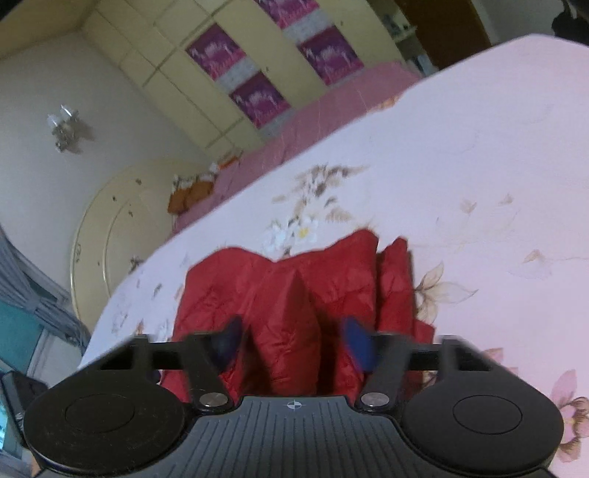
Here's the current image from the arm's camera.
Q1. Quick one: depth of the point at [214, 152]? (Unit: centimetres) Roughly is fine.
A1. ~253 centimetres.

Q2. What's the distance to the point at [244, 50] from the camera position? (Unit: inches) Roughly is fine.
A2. ~69 inches.

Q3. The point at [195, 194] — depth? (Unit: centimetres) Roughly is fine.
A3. ~191 centimetres.

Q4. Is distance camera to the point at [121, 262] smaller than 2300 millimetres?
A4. Yes.

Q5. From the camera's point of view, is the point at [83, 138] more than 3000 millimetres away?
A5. No.

